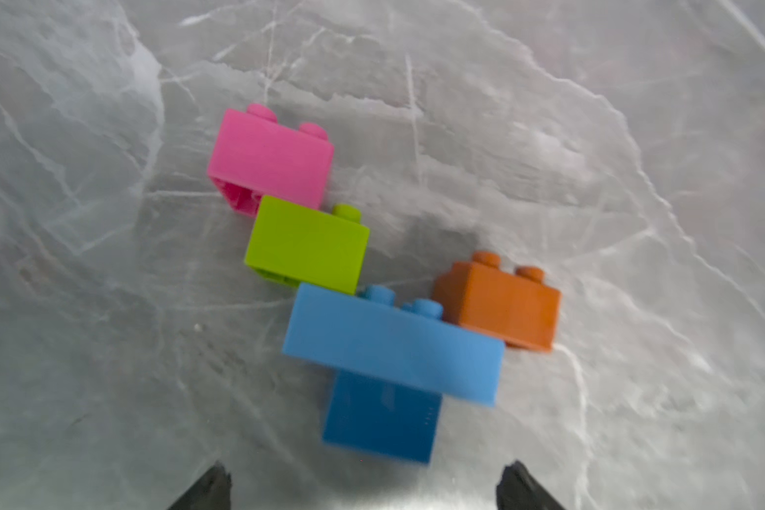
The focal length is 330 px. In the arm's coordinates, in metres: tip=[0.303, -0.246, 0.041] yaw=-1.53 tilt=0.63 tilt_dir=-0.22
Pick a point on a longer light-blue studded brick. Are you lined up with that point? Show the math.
Longer light-blue studded brick: at (393, 342)
Where the gripper would land if it went straight down: (359, 453)
Error right in the image ≈ 0.005 m
Error up in the image ≈ 0.037 m
Image right, in the arm's axes = (cos(yaw), sin(yaw)) = (cos(-1.53), sin(-1.53)) = (0.041, -0.999)
Image up, in the arm's axes = (-sin(yaw), cos(yaw)) = (0.999, 0.041)
Move = error right × image right + error up × image up = 0.005 × (0.041, -0.999) + 0.037 × (0.999, 0.041) = (0.037, -0.003) m
New position = tip + move = (0.303, -0.246) + (0.037, -0.003) = (0.340, -0.249) m
Distance to move = √(0.037² + (-0.003)²) = 0.037 m
Lined up (within 0.02 m)? 0.037 ≥ 0.02, so no
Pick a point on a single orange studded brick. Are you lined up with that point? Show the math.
Single orange studded brick: at (500, 304)
Where the gripper would land if it went straight down: (359, 453)
Error right in the image ≈ 0.039 m
Error up in the image ≈ 0.048 m
Image right, in the arm's axes = (cos(yaw), sin(yaw)) = (cos(-1.53), sin(-1.53)) = (0.041, -0.999)
Image up, in the arm's axes = (-sin(yaw), cos(yaw)) = (0.999, 0.041)
Move = error right × image right + error up × image up = 0.039 × (0.041, -0.999) + 0.048 × (0.999, 0.041) = (0.050, -0.037) m
New position = tip + move = (0.303, -0.246) + (0.050, -0.037) = (0.353, -0.283) m
Distance to move = √(0.050² + (-0.037)²) = 0.062 m
Lined up (within 0.02 m)? 0.062 ≥ 0.02, so no
